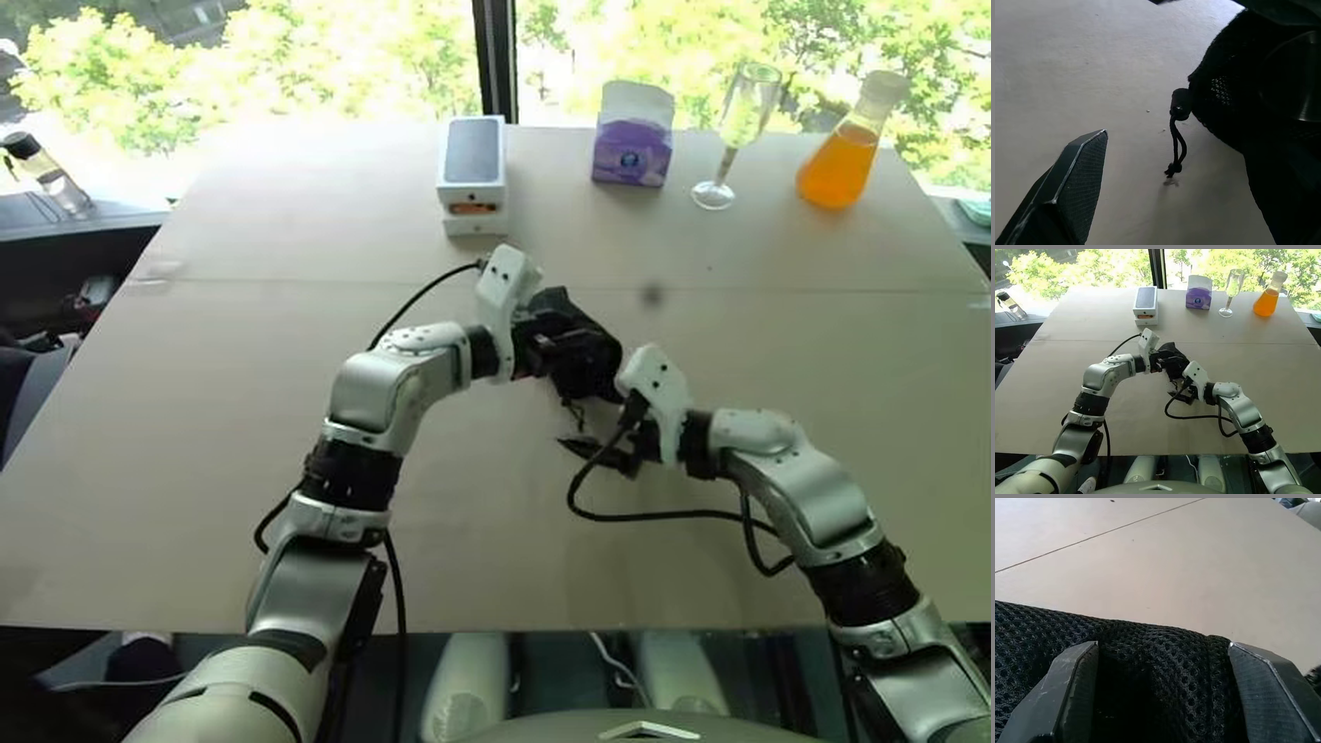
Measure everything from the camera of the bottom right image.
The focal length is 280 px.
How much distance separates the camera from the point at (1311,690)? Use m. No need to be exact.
0.07 metres
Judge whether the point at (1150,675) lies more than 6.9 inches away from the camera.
no
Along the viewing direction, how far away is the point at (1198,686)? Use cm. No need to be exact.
9 centimetres
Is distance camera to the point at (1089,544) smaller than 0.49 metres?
yes
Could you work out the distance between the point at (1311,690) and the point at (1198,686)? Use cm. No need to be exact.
3 centimetres
